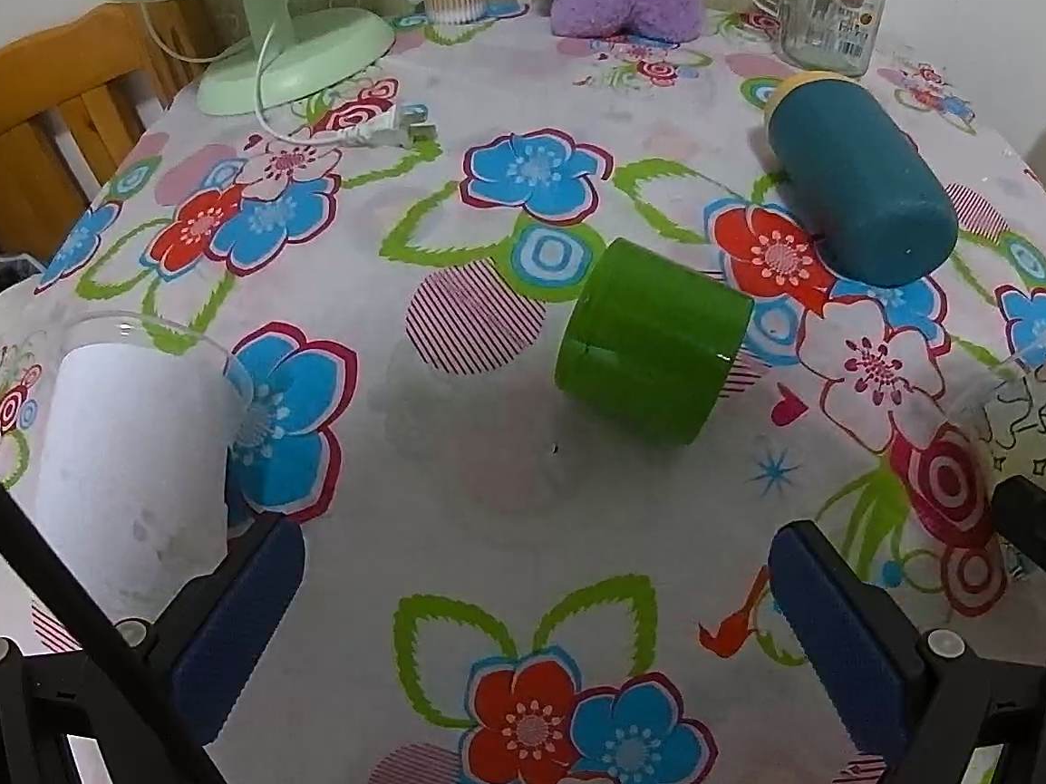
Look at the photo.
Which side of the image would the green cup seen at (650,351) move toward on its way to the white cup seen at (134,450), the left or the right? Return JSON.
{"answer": "left"}
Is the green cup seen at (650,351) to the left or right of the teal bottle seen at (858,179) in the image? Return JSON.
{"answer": "left"}
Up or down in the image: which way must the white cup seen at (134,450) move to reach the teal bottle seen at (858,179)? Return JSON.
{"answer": "up"}
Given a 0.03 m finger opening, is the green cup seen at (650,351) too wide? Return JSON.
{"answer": true}
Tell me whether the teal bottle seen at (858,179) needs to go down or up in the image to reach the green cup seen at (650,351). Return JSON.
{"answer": "down"}
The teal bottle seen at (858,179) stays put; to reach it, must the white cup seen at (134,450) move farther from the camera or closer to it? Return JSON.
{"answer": "farther"}
